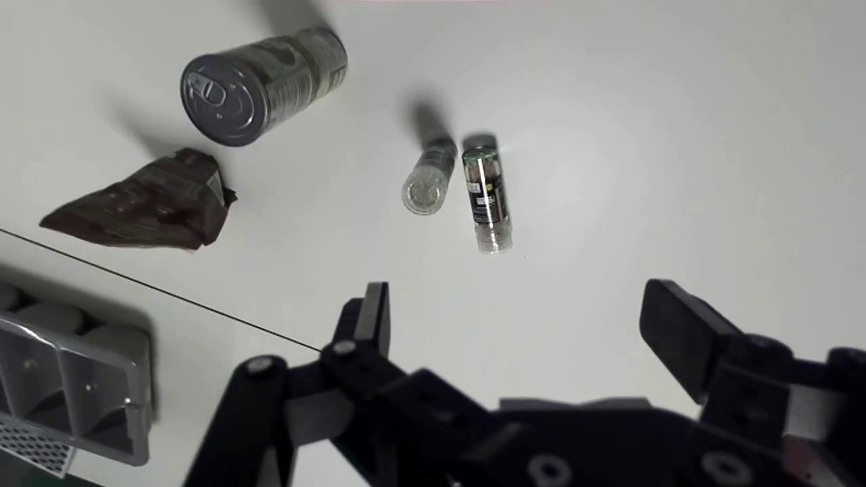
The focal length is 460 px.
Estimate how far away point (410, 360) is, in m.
0.767
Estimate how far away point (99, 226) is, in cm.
51.7
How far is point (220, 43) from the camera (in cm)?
56.4
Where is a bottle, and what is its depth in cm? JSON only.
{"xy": [482, 168], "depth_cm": 54.3}
